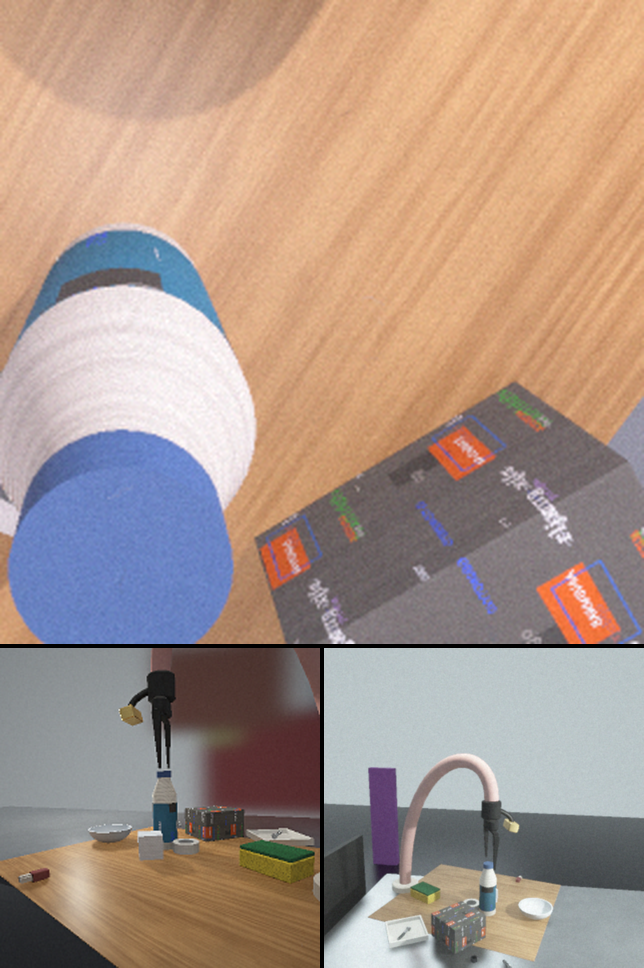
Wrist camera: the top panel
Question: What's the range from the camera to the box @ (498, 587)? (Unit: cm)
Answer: about 23.3 centimetres

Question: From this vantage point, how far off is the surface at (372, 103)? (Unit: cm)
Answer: about 26.0 centimetres

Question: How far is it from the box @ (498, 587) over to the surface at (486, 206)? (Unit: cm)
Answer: about 11.5 centimetres

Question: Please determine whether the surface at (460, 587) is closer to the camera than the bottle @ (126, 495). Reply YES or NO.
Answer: NO

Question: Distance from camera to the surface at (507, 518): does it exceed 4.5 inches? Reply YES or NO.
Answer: YES

